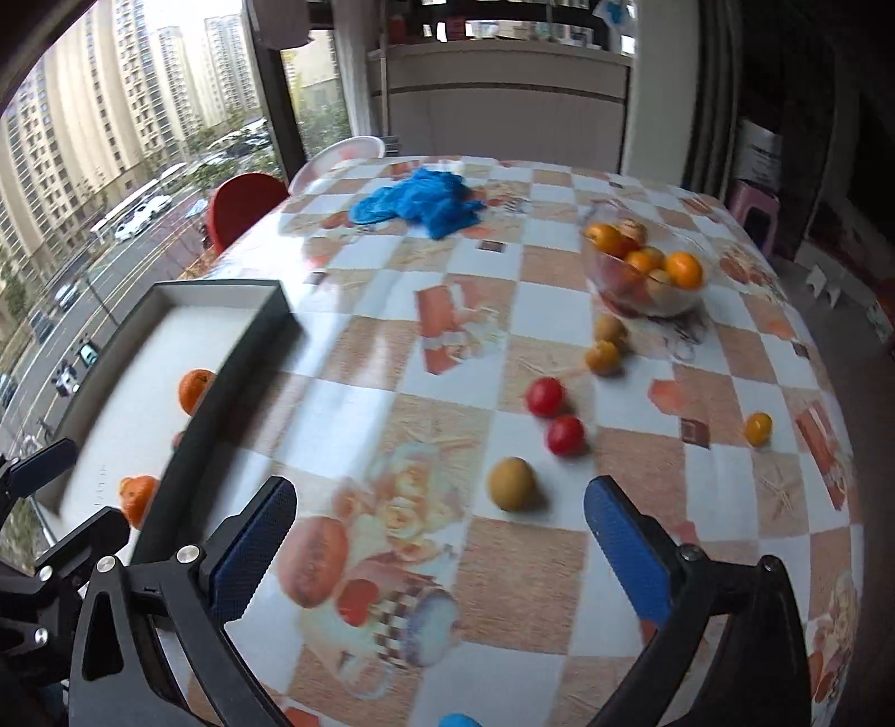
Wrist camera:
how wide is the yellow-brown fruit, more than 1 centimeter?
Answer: yes
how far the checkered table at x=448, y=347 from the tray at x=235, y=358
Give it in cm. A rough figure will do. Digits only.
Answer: 16
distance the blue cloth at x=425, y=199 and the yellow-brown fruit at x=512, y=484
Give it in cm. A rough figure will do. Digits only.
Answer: 32
